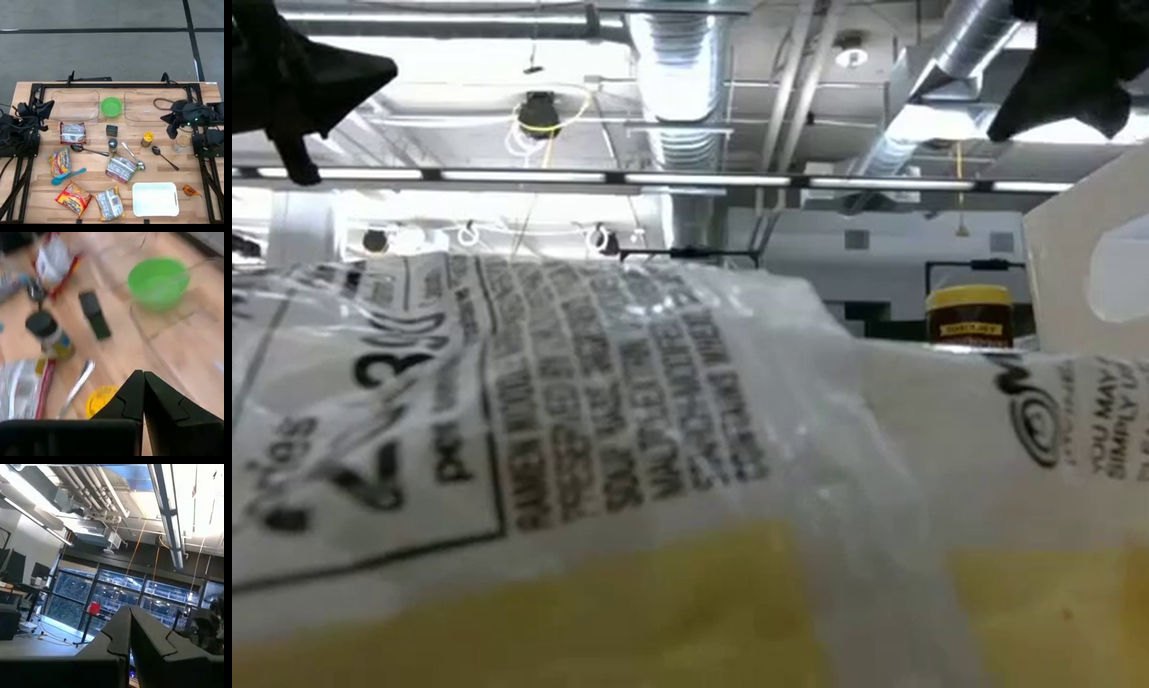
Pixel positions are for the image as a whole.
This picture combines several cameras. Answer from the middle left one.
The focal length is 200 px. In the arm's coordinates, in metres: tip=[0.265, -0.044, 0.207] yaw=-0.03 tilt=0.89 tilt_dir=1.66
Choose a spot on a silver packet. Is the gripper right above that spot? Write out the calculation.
Silver packet: at (19, 390)
Spot straight below the gripper: (154, 432)
Gap right in the picture: about -0.208 m
Gap up in the picture: about 0.060 m
Picture right, in the arm's axes = (cos(yaw), sin(yaw)) = (cos(-0.03), sin(-0.03)) = (1.000, -0.030)
Picture up, in the arm's axes = (-sin(yaw), cos(yaw)) = (0.030, 1.000)
Move = gap right * picture right + gap up * picture up = -0.208 * (1.000, -0.030) + 0.060 * (0.030, 1.000) = (-0.206, 0.066) m
Target = tip + move = (0.265, -0.044) + (-0.206, 0.066) = (0.059, 0.022) m
Distance to move = sqrt((-0.206)^2 + 0.066^2) = 0.216 m
Lined up (within 0.02 m)? 0.216 >= 0.02, so no
